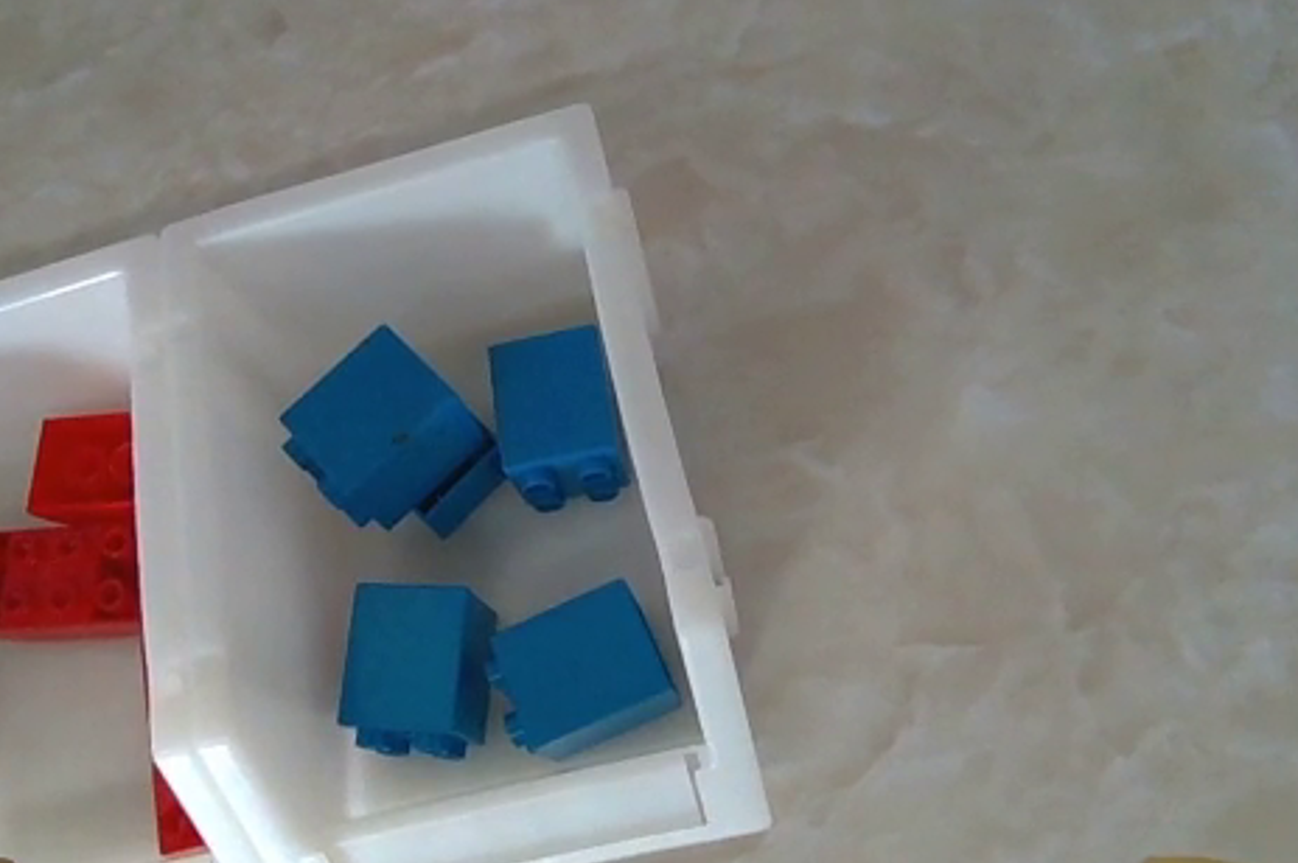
### Which of the red lego at (82, 480) or the blue brick at (581, 671) does not have the other one to its right, from the camera's view?
the blue brick

### In standard image pixel coordinates, would the check x(the blue brick at (581, 671)) > x(the red lego at (82, 480)) pass?
yes

